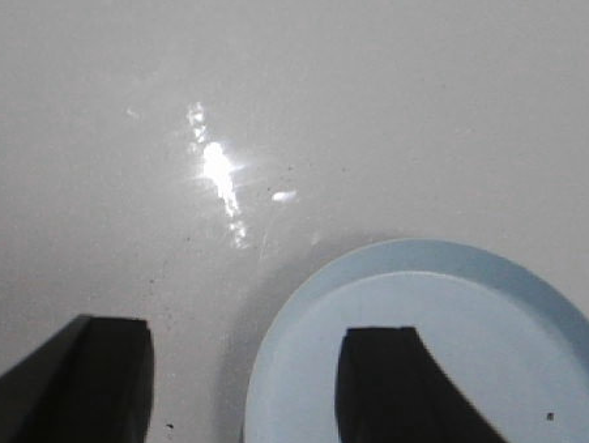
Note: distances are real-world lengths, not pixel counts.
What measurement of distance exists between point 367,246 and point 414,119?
0.300ft

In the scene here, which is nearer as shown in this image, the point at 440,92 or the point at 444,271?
the point at 444,271

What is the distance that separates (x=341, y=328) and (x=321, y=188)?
0.261 ft

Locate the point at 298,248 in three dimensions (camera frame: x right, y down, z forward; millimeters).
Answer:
(2, 15, 339)

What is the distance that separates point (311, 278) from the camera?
0.33 m

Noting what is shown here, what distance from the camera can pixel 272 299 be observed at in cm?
32.6

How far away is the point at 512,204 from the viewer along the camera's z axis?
0.37 m

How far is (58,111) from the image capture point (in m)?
0.35

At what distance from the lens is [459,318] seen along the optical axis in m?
0.34

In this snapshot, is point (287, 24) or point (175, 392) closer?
point (175, 392)

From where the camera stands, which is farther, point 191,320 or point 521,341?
point 521,341

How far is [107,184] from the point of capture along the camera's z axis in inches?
13.31

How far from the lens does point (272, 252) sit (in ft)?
1.10

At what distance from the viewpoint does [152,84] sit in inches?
14.52

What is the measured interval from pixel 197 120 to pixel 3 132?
0.347 ft

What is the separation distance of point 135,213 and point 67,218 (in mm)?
35

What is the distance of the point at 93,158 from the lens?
0.34 metres

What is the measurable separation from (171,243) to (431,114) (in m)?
0.17

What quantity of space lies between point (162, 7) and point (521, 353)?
0.29m

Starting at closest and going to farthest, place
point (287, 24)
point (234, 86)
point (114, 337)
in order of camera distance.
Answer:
point (114, 337)
point (234, 86)
point (287, 24)

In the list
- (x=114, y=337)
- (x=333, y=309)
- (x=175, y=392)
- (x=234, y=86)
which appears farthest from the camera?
(x=234, y=86)

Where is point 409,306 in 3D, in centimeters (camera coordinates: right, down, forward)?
(5.9, 4.4, 33.6)

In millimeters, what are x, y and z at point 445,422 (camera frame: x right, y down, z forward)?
(20, 27, 88)
